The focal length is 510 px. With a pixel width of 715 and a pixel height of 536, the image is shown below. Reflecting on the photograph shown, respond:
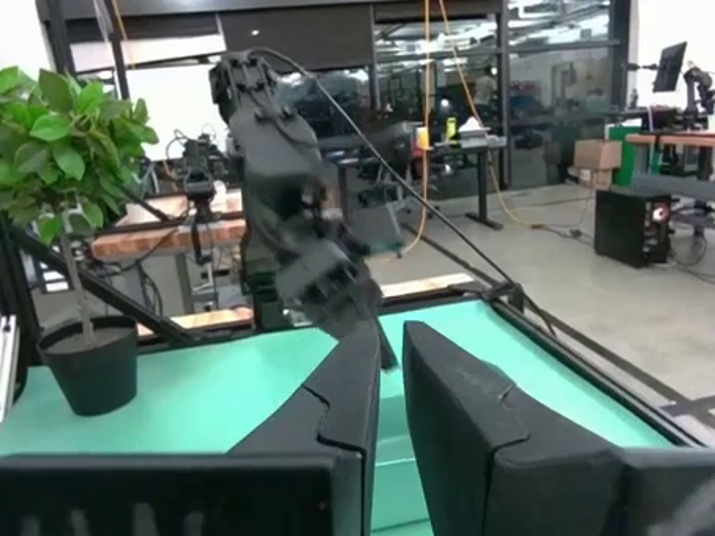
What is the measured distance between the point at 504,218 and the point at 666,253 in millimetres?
1488

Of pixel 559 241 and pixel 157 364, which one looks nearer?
pixel 157 364

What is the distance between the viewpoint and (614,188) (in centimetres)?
333.4

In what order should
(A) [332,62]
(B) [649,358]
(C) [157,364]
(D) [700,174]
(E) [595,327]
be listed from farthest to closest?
(A) [332,62] → (D) [700,174] → (E) [595,327] → (B) [649,358] → (C) [157,364]

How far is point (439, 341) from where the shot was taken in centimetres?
9.3

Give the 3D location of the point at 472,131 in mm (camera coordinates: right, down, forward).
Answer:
(932, -1110, 4135)

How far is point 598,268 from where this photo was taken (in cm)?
321.0

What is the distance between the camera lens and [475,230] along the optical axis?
4.300 metres

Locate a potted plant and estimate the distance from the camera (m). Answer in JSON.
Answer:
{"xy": [38, 139], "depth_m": 0.482}

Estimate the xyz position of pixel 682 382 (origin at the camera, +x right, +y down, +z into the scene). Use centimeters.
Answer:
(125.8, 44.2, 198.3)

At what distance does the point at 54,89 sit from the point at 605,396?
2.146 feet

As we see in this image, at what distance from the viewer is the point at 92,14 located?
3.508 meters

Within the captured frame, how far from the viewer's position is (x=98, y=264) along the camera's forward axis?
63.55 inches

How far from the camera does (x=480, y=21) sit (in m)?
4.560

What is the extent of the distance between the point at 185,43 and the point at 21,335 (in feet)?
12.255

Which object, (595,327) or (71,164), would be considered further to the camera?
(595,327)

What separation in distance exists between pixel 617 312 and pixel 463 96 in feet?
9.166

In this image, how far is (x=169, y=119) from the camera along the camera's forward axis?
369.7cm
